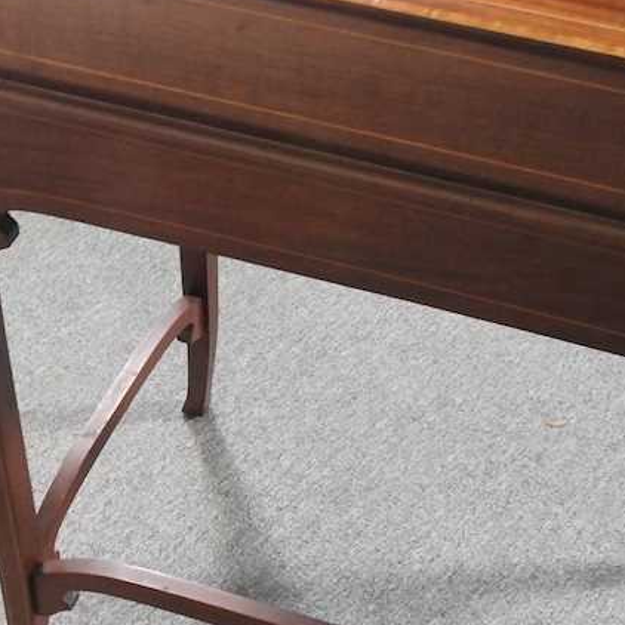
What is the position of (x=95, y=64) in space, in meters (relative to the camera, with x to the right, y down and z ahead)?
(-0.12, -0.14, 0.76)

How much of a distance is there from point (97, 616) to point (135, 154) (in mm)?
703

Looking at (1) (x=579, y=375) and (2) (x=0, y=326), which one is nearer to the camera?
(2) (x=0, y=326)

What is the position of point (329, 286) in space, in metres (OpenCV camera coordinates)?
(0.02, -0.03, 1.76)

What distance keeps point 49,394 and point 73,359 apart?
62 millimetres

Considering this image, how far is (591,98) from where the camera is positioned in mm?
669

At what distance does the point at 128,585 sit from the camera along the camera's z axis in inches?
44.2

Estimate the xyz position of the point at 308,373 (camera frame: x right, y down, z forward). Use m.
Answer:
(0.00, 0.07, 1.64)

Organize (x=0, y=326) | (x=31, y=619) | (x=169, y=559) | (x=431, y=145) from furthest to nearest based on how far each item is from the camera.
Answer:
(x=169, y=559)
(x=31, y=619)
(x=0, y=326)
(x=431, y=145)

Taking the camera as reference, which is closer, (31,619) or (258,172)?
(258,172)

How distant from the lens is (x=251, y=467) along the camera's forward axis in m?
1.53

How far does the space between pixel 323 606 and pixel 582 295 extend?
0.72m

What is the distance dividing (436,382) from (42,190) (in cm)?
85

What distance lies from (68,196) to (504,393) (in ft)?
2.85

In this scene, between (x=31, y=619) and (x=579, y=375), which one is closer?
(x=31, y=619)

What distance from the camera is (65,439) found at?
1568 millimetres

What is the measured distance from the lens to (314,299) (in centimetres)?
174

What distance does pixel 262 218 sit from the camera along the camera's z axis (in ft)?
2.68

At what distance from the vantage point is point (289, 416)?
62.4 inches

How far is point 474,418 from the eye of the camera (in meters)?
1.59

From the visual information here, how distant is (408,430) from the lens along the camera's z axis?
1.57 m

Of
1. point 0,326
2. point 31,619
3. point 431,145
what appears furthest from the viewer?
point 31,619

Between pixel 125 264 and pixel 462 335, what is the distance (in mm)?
449
